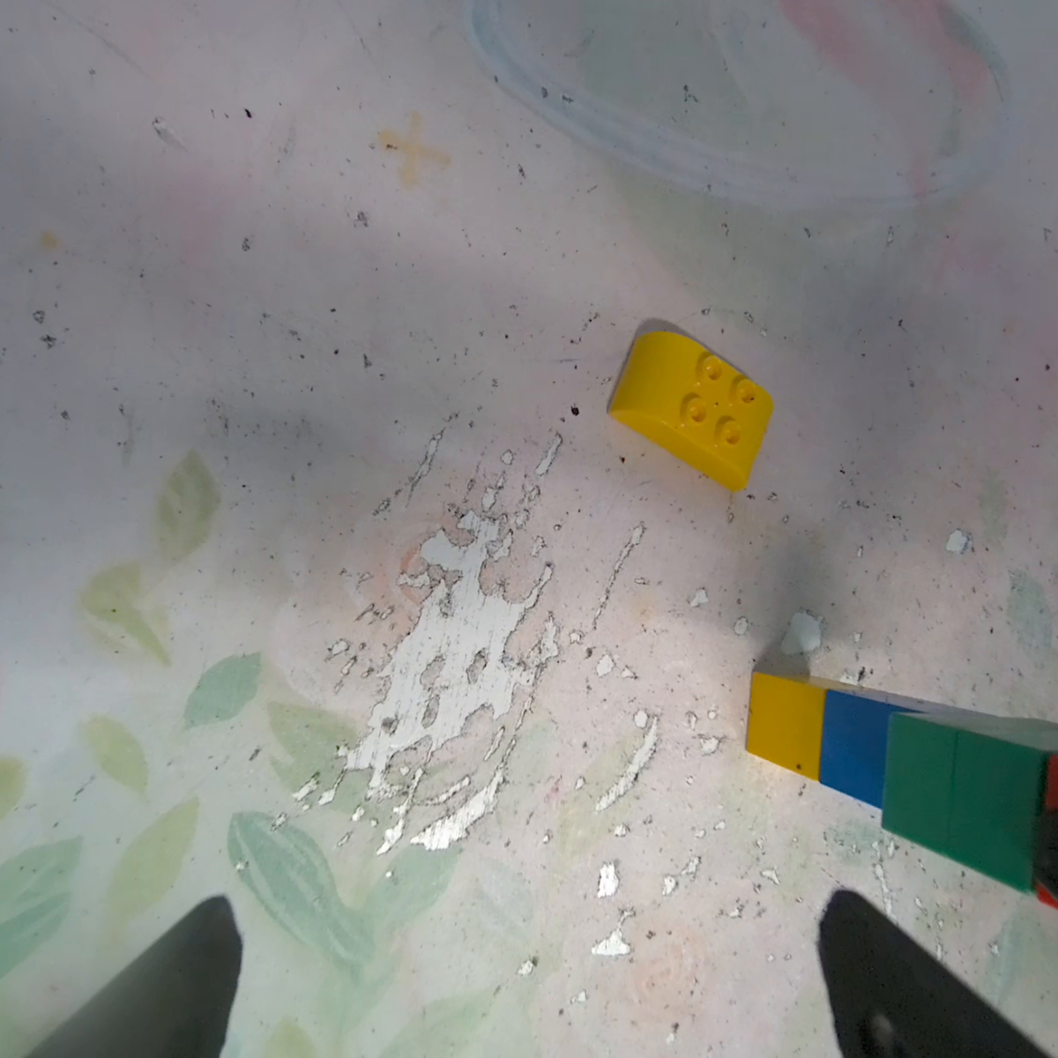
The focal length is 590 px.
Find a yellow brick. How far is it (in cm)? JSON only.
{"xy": [685, 398], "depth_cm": 21.2}
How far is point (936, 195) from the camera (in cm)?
27.7
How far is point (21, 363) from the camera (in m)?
0.166
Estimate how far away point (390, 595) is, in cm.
19.9
